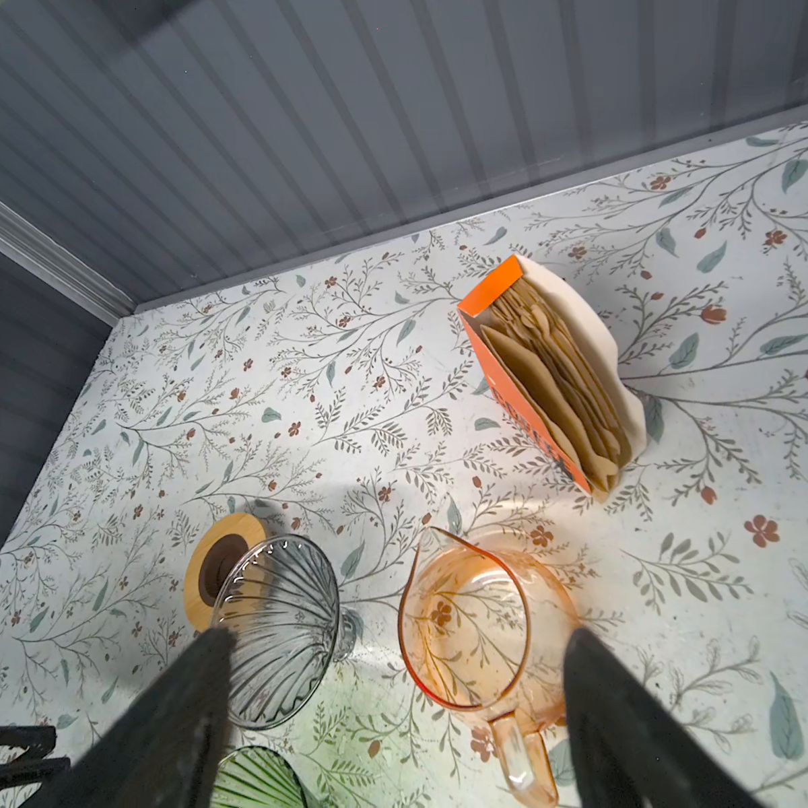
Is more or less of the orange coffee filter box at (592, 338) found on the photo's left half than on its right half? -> less
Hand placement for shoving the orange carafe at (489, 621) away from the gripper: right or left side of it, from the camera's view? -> left
